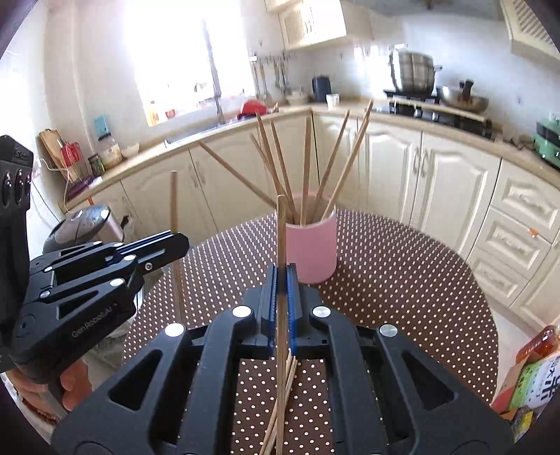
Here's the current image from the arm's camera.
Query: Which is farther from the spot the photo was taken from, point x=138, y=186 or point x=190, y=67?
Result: point x=190, y=67
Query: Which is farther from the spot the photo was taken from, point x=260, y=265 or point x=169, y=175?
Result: point x=169, y=175
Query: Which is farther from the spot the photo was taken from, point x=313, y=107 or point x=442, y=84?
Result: point x=313, y=107
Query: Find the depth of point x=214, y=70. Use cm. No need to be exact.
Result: around 145 cm
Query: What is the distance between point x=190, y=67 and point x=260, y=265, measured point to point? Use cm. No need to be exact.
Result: around 179 cm
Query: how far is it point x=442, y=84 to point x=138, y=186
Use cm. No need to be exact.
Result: around 193 cm
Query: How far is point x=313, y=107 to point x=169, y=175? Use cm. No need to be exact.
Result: around 106 cm
